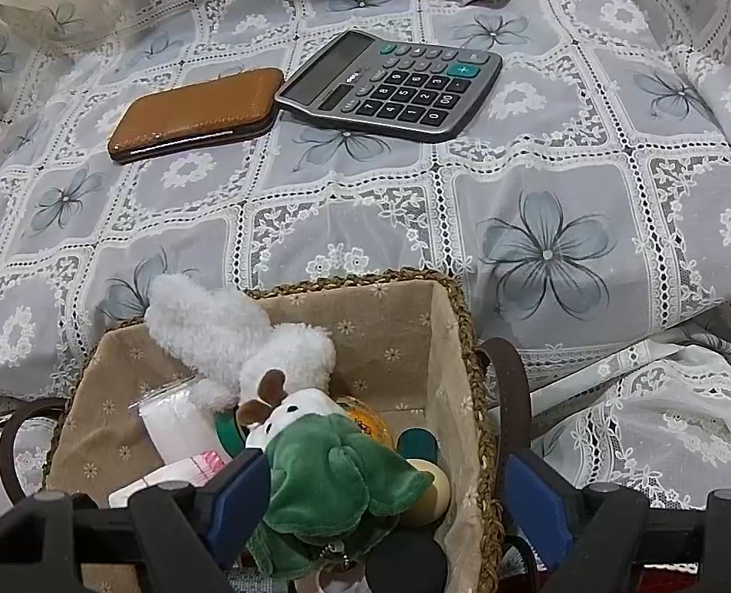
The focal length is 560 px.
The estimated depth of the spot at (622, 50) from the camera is 0.39 m.
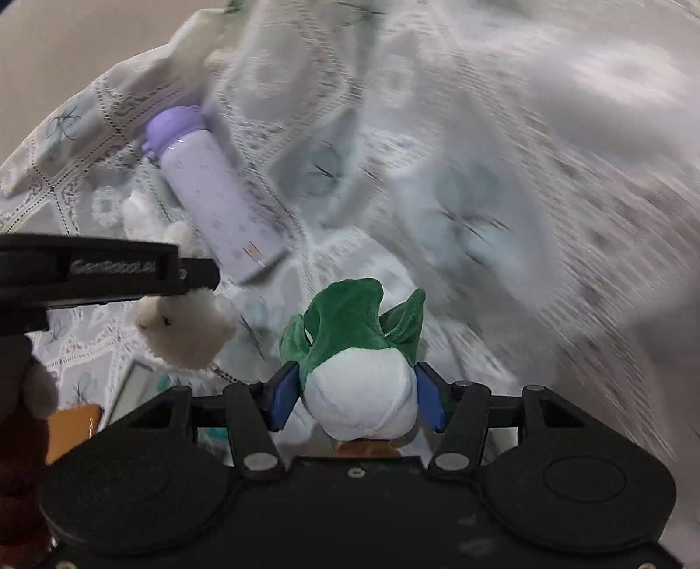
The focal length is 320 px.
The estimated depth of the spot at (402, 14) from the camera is 0.20 m.
